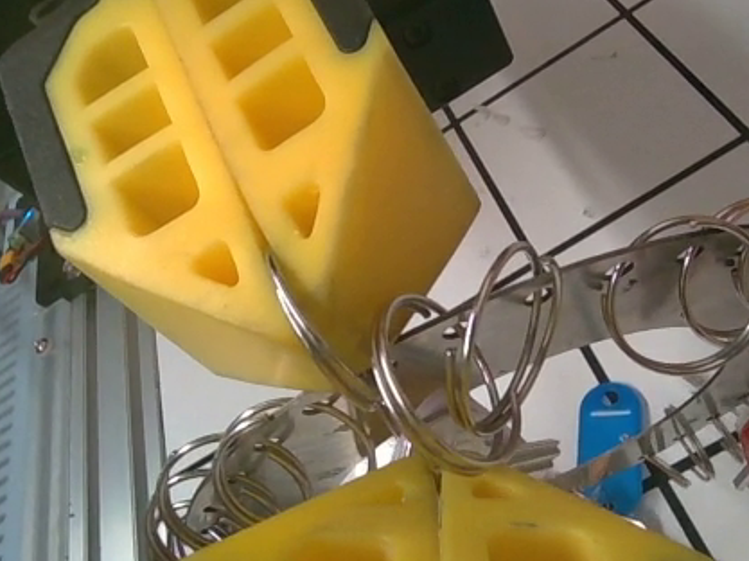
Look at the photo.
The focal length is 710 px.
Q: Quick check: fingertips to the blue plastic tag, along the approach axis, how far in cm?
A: 12.5 cm.
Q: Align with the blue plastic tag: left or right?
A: Right.
